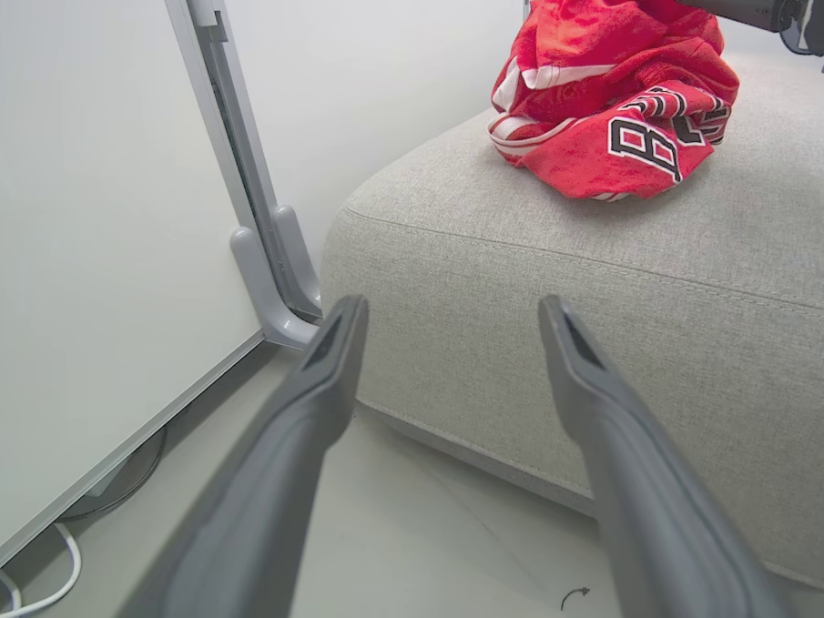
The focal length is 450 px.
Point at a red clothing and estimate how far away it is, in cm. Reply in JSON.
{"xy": [613, 90], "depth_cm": 34.3}
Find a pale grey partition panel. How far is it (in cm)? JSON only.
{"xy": [20, 237], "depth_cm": 39.3}
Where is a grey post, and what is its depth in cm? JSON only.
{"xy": [256, 197], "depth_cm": 63.6}
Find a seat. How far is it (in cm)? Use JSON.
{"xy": [704, 291], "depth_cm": 28.1}
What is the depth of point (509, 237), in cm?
34.3
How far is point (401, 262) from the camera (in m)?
0.381
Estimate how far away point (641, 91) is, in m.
0.320
